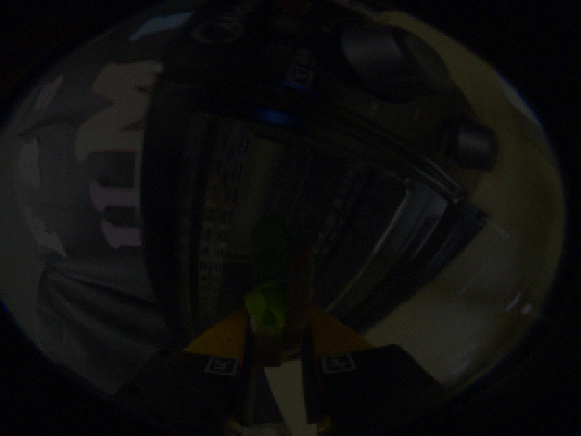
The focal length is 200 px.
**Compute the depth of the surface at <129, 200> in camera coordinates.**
~466 millimeters.

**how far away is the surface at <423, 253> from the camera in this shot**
~129 millimeters.

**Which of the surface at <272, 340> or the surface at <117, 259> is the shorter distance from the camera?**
The surface at <272, 340>.

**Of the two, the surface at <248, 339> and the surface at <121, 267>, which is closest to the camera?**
The surface at <248, 339>.

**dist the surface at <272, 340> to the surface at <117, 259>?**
~816 millimeters.

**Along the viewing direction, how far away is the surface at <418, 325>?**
~127 millimeters.

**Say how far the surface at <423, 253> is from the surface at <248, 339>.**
~141 millimeters.

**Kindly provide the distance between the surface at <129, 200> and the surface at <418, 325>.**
~728 millimeters.

